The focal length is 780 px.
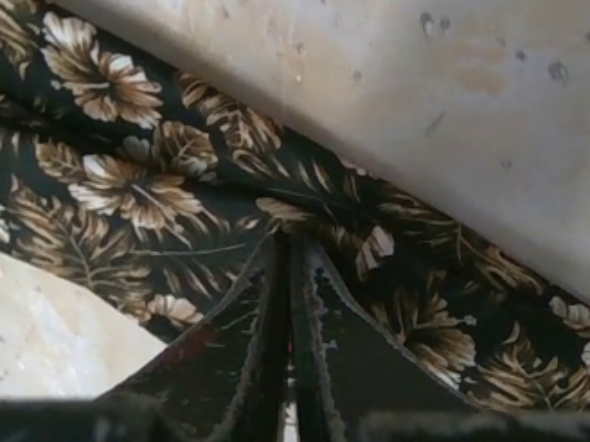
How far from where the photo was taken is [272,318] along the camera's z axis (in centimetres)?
10.5

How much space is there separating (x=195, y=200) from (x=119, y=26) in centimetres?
3.5

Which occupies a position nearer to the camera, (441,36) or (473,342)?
(441,36)

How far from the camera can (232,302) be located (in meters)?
0.109

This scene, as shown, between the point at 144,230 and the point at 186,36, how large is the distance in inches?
1.62

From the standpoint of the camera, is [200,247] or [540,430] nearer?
[540,430]

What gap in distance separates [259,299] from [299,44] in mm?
45

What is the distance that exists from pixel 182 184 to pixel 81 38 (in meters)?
0.033

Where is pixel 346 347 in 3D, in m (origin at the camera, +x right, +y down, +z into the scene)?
(0.006, 0.015, 0.093)

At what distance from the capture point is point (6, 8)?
0.468ft

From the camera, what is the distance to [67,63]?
14.5cm

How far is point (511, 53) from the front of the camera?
11.6cm

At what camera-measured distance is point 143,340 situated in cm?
18.7

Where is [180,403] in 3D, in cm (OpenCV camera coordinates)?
(-1.1, 1.7, 7.6)

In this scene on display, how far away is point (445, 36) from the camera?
11.9cm

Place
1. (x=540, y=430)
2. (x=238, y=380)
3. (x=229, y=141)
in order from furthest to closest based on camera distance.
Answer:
(x=229, y=141) → (x=238, y=380) → (x=540, y=430)

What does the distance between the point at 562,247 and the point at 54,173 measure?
98 millimetres

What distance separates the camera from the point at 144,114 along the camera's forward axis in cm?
14.4

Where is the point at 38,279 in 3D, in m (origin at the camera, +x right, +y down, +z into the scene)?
(-0.061, 0.014, 0.189)

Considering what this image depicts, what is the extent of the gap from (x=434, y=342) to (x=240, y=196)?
0.147 feet

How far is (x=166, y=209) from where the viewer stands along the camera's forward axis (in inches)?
5.95

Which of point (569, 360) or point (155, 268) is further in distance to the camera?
point (155, 268)

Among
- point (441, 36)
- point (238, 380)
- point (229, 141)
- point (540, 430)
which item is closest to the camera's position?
point (540, 430)
